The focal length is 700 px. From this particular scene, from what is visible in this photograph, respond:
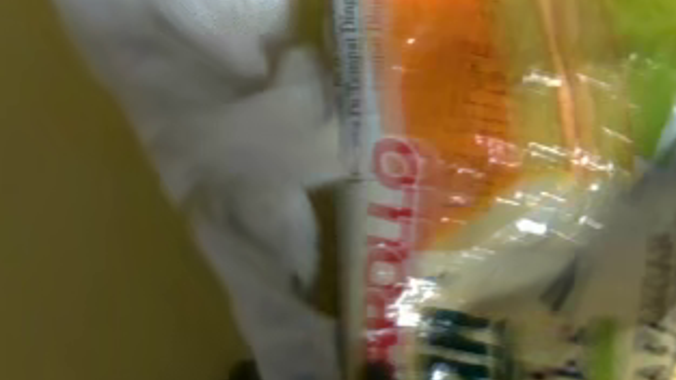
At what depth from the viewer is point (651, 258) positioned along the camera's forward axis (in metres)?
0.102

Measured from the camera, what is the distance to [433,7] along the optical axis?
0.096 m

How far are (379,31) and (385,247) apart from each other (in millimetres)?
29

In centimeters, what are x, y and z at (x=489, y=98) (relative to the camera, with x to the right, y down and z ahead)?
(2.1, -1.3, 9.8)

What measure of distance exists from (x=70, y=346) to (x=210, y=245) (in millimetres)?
23

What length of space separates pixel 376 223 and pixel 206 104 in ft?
0.091

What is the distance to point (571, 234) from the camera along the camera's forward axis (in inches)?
3.98

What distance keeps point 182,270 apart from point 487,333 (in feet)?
0.140

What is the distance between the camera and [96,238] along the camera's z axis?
0.092 metres

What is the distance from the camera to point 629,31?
10.0cm

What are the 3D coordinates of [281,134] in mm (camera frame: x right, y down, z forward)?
(-7, -7, 91)

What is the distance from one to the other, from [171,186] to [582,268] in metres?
0.058

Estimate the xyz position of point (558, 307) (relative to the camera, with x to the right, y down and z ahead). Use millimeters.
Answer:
(31, 16, 100)

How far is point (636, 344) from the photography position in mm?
101

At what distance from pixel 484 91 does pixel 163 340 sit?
2.18 inches

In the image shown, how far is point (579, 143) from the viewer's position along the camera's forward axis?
0.100m

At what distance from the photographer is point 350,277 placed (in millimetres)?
95

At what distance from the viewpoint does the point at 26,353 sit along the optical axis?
0.093m
